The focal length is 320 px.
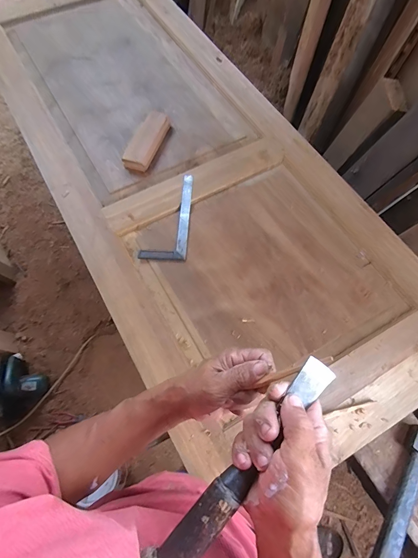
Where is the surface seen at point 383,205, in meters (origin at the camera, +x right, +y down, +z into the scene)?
(0.644, -0.260, 1.193)

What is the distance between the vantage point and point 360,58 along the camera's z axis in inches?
46.52

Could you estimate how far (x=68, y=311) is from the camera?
5.248 feet

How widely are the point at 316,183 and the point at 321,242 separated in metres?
0.227

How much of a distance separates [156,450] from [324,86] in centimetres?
155.6

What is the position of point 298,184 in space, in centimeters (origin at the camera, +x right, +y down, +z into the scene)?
(28.1, -28.3, 103.1)

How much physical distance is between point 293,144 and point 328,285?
1.749ft

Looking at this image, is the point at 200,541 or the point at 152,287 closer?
the point at 200,541

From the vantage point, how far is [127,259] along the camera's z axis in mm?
906

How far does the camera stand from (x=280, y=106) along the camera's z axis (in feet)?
5.197

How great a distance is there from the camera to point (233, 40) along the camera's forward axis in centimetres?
182.0

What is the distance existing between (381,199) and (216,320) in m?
0.805

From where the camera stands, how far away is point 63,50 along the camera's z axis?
4.618 ft

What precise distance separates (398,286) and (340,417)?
15.30 inches

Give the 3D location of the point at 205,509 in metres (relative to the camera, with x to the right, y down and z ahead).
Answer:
(-0.003, 0.204, 0.266)

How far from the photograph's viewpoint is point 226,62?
135.1cm

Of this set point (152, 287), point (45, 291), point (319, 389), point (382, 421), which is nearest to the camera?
point (319, 389)

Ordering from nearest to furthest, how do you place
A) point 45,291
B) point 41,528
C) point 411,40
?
1. point 41,528
2. point 411,40
3. point 45,291

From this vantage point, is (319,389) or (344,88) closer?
(319,389)

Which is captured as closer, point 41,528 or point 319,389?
point 41,528

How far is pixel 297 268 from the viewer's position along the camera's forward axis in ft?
2.868

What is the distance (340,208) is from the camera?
98.6cm

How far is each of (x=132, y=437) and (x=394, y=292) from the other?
2.463 ft
